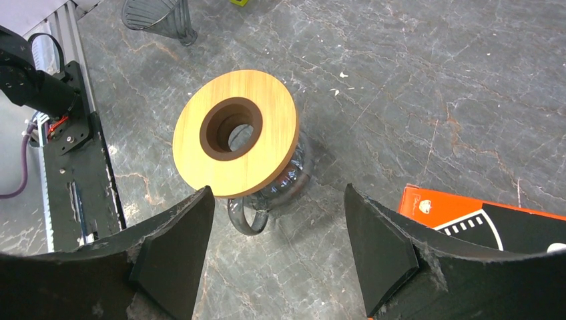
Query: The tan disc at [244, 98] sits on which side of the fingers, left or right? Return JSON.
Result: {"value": "left"}
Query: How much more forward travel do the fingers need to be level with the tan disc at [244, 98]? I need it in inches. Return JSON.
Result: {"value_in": 4.9}
